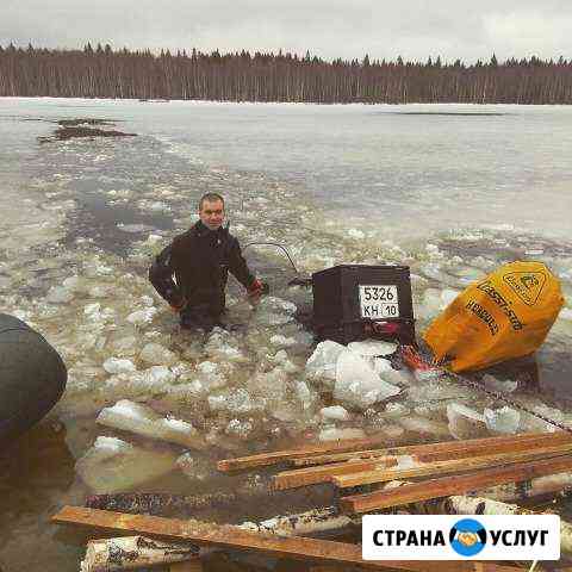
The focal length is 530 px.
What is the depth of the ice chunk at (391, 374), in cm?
437.1
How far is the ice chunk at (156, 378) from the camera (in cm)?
430.9
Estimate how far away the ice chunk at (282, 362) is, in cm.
470.9
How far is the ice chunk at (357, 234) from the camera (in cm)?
842.2
